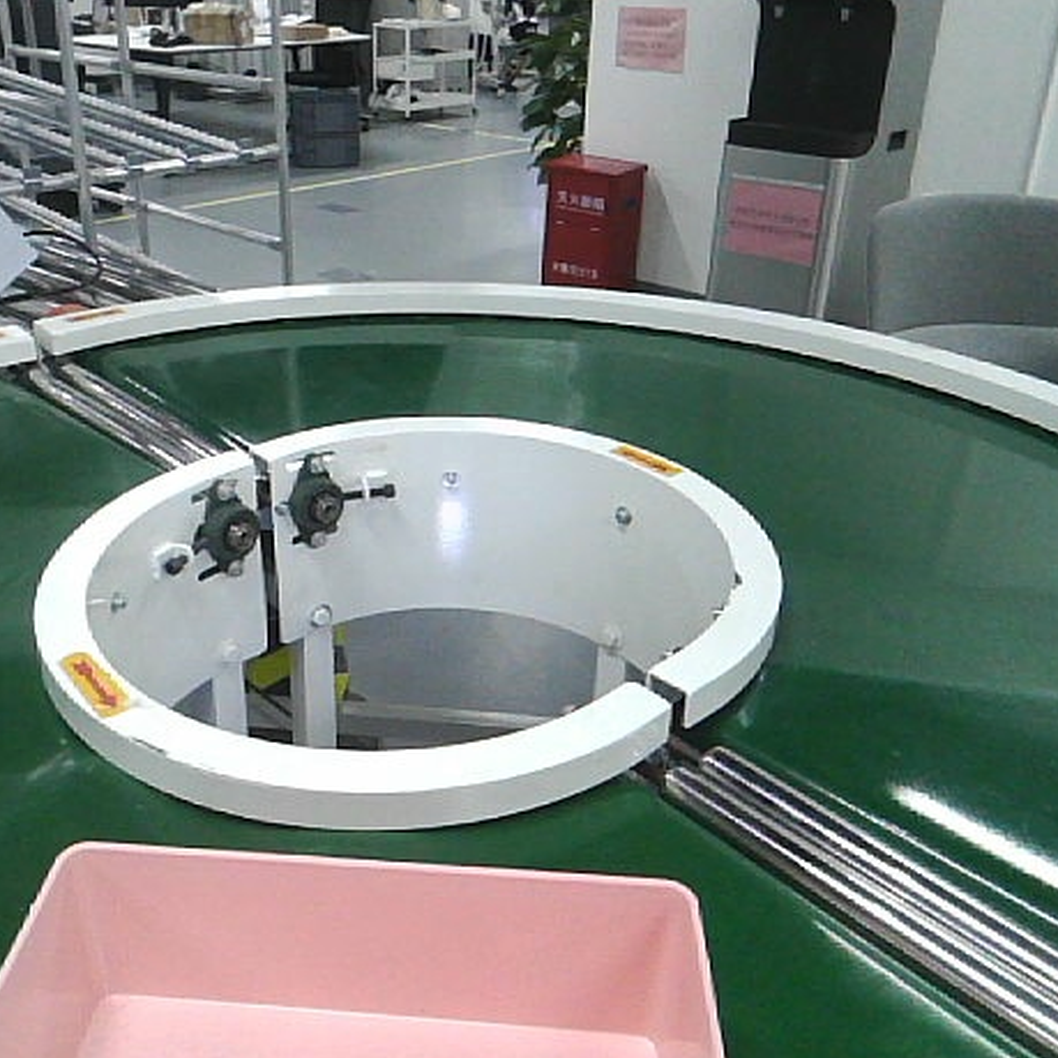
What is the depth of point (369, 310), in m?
1.706
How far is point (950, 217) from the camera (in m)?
2.156
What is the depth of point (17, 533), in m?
1.105
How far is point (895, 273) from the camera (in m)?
2.164
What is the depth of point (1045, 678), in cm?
89.6
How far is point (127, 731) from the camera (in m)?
0.776
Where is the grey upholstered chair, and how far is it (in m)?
(994, 277), 2.183 m
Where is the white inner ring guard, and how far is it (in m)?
(630, 552), 1.191 m
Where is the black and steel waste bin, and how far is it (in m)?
(796, 197), 3.182 m
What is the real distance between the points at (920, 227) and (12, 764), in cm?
198.4
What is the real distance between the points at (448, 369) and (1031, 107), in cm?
241.5
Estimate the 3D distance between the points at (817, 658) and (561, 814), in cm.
30.2
